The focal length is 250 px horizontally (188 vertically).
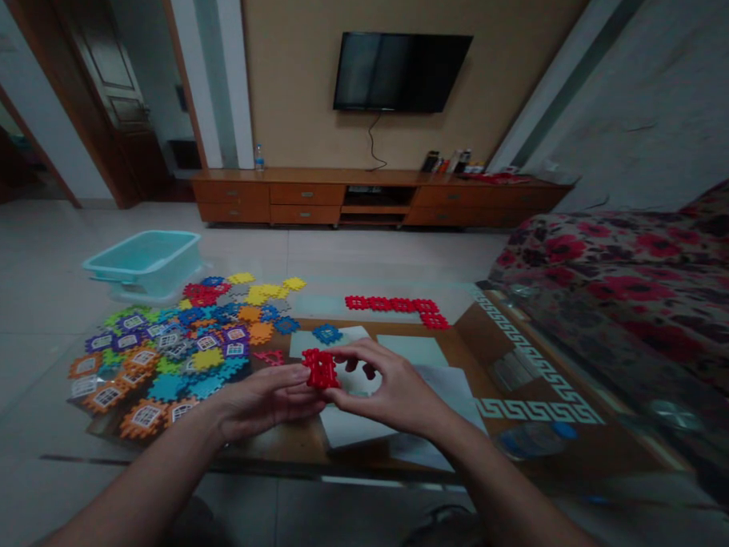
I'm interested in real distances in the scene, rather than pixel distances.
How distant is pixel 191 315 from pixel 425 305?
55.8 cm

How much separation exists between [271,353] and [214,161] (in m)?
1.99

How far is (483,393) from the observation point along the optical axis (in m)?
0.89

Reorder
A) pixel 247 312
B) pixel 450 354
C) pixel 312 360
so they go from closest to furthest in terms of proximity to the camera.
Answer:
pixel 312 360
pixel 247 312
pixel 450 354

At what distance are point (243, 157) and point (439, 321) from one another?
191.9 centimetres

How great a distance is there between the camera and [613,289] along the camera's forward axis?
100.4 centimetres

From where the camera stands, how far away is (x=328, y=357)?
30.7 cm

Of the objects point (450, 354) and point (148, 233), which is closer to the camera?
point (148, 233)

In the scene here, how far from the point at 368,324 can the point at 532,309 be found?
0.83 meters

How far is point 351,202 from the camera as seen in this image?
1.98 metres

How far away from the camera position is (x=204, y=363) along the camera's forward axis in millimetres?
372

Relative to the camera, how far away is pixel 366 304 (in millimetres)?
638

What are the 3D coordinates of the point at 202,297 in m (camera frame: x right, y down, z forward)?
(-0.394, 0.078, 0.531)

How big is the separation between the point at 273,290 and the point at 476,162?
2.27 metres

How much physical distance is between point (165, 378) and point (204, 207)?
5.472 feet

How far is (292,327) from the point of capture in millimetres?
522

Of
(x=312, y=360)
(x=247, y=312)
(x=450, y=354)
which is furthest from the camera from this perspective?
(x=450, y=354)

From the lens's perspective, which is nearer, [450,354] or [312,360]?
[312,360]

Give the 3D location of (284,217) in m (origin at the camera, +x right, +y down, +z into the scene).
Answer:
(-0.587, -0.549, 1.761)

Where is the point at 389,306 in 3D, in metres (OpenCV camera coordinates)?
(0.055, 0.105, 0.647)

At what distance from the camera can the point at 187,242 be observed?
54.8cm

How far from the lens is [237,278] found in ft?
2.06
